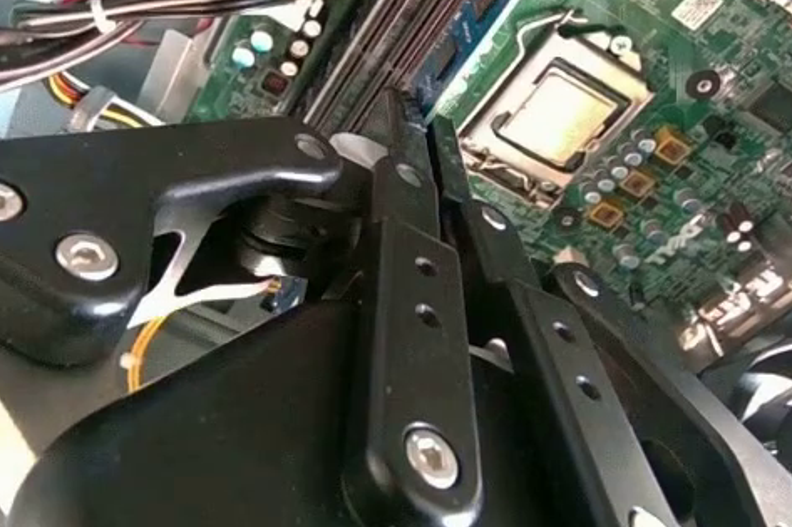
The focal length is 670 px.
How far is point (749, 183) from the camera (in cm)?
26.1
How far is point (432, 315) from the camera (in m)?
0.087
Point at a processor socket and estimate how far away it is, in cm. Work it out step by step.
Location: (568, 97)
Opposite edges: (490, 179), (608, 55)
Size in pixels = √((608 - 490)² + (179 - 55)²) = 171 px
Real size ≈ 6.5 cm
Distance from the camera = focal length · real size / size in pixels = 670 · 6.5 / 171 = 25.5 cm
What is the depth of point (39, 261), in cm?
7.0
